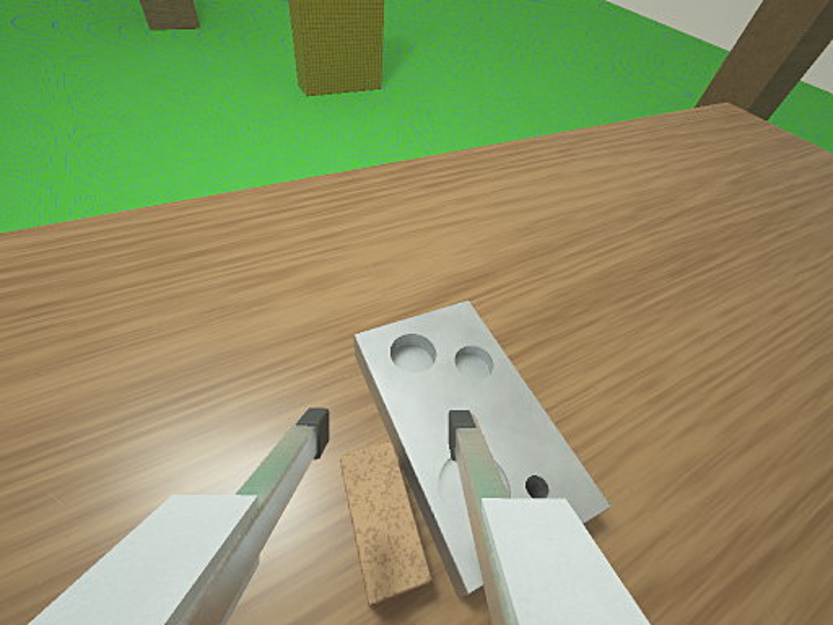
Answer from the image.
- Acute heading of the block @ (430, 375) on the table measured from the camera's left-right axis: 65 degrees
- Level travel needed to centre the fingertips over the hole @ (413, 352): 11 centimetres
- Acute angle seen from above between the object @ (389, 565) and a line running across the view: 72 degrees
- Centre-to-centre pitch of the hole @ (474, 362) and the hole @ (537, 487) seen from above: 10 centimetres
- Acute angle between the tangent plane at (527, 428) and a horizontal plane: 0 degrees
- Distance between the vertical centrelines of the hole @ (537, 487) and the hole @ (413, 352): 13 centimetres
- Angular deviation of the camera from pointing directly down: 40 degrees
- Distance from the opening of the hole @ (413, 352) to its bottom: 2 centimetres
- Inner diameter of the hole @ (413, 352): 4 centimetres
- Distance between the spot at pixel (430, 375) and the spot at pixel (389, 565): 13 centimetres
